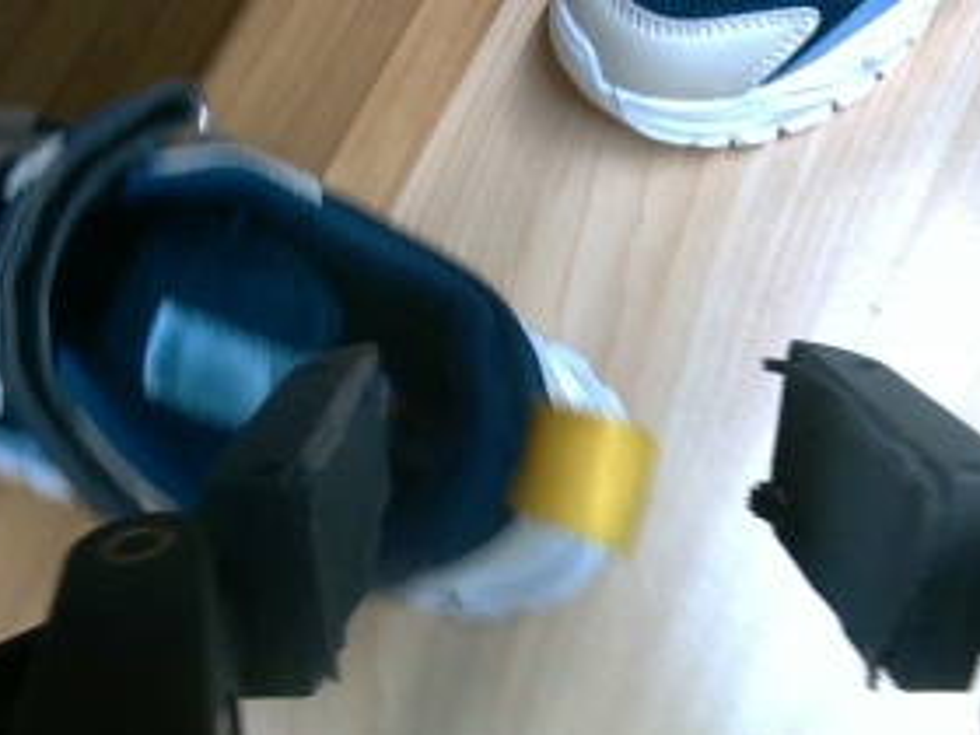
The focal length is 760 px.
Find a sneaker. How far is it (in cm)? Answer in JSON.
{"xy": [708, 71], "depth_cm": 21.7}
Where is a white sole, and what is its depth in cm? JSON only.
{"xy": [785, 106], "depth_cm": 22.7}
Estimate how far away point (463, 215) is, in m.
0.24
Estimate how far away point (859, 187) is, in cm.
22.8
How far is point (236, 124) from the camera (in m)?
0.25
